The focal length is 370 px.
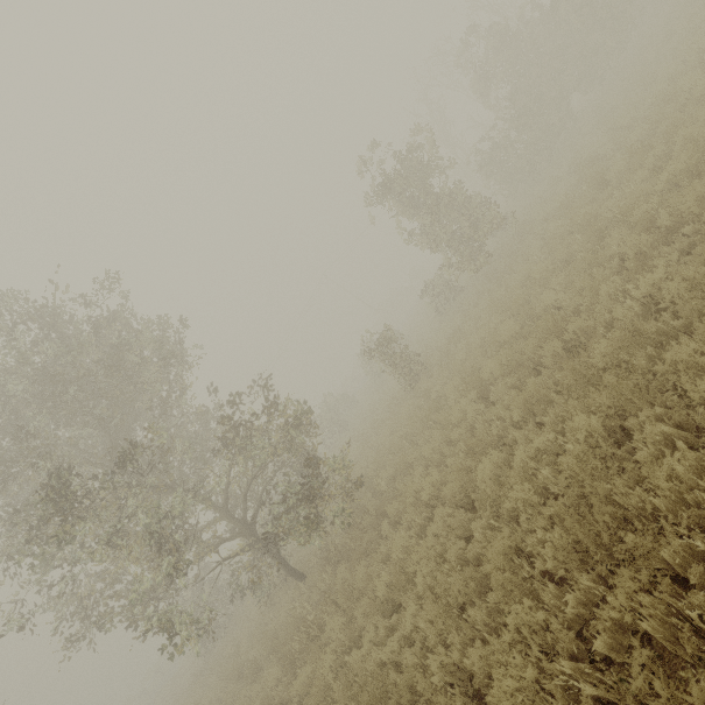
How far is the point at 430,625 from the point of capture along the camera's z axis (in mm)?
5533

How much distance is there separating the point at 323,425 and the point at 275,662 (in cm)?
1609

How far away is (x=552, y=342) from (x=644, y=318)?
1.41m

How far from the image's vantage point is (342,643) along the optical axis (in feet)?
25.0

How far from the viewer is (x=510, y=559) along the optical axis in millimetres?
5029

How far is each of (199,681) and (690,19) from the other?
31051mm

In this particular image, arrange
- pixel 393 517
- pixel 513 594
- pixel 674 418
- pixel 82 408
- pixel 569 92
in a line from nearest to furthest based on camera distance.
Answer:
pixel 674 418
pixel 513 594
pixel 393 517
pixel 82 408
pixel 569 92

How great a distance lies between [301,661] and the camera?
899 centimetres

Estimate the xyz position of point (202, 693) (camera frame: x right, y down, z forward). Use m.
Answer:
(-6.26, 14.22, 15.82)

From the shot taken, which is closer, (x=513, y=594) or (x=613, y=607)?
(x=613, y=607)

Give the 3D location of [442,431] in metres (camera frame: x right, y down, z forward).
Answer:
(2.27, 1.99, 9.48)

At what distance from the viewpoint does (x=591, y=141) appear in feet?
46.0

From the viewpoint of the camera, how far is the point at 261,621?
44.7ft

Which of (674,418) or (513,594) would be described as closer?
(674,418)

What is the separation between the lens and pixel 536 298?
10.0 m

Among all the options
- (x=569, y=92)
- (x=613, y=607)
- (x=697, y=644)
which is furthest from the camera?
(x=569, y=92)

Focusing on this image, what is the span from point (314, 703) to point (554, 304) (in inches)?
373

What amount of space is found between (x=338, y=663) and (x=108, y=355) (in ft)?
31.4

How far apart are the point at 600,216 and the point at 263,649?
15.5 m

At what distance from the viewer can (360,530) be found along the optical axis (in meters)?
10.1

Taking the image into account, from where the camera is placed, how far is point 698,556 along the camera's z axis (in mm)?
3279

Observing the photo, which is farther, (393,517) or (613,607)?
(393,517)
